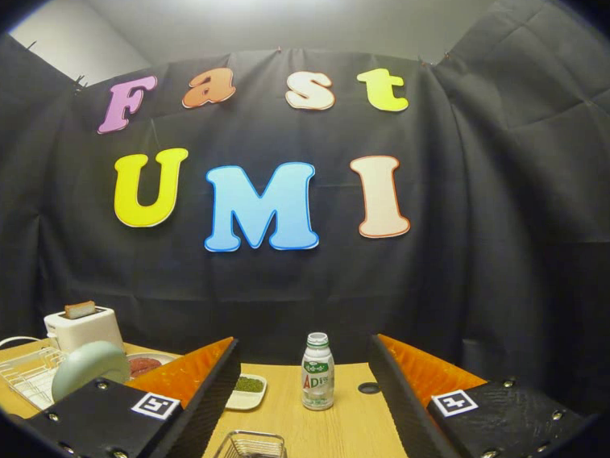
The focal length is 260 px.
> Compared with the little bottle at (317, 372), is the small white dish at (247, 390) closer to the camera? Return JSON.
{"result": false}
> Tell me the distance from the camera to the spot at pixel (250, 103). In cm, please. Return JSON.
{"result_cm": 83.1}
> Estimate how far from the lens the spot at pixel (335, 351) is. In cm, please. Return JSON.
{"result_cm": 72.2}
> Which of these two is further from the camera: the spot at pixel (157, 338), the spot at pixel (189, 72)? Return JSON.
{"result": "spot at pixel (189, 72)"}
